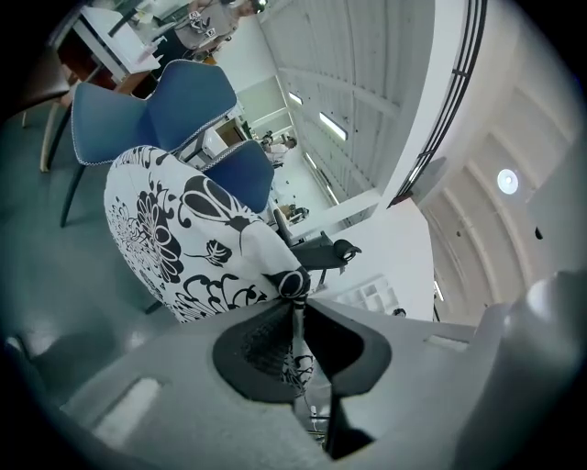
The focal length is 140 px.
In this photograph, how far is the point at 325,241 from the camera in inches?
75.30

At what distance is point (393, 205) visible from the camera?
3.071 metres

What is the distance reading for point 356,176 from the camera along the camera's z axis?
312.7 centimetres

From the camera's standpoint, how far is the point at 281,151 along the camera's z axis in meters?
2.424

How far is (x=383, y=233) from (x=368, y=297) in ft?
4.886

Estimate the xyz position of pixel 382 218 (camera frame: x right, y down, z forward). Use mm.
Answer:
(2141, -359, 3033)

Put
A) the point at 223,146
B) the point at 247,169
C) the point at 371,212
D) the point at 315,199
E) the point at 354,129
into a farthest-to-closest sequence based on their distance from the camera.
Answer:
the point at 315,199, the point at 371,212, the point at 354,129, the point at 223,146, the point at 247,169

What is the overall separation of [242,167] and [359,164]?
10.873 feet

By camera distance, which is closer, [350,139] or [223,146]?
[223,146]

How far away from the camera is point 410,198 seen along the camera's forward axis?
9.911ft

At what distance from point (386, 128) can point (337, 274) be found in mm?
2371

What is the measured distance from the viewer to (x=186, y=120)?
38.1 cm

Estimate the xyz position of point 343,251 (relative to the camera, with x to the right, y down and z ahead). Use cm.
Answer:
(33.9, 13.4, 93.1)

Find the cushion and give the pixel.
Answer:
(182, 240)

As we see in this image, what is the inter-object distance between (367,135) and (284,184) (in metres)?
3.942

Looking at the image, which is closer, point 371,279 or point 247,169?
point 247,169

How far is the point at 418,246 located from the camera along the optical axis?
262.9cm

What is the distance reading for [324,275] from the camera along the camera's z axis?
183.3 cm
